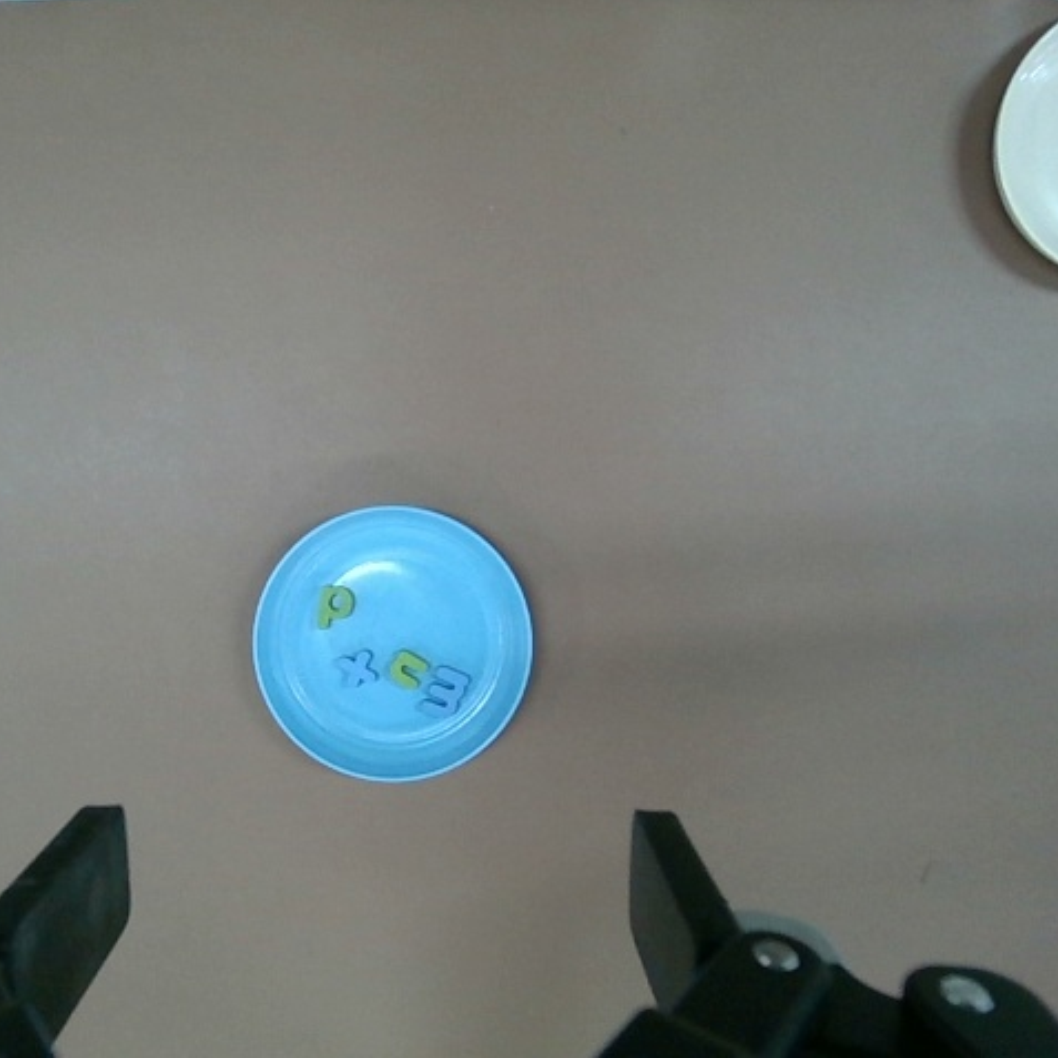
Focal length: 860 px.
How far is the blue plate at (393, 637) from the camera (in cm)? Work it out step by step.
True size: about 19.9 cm
Opposite edges: (253, 643), (531, 643)
Apparent size = 531 - 253 = 278 px
Depth = focal length * true size / apparent size = 860 * 19.9 / 278 = 61.6 cm
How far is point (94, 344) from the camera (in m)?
0.626
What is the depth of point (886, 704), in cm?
64.6
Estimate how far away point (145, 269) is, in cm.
62.3
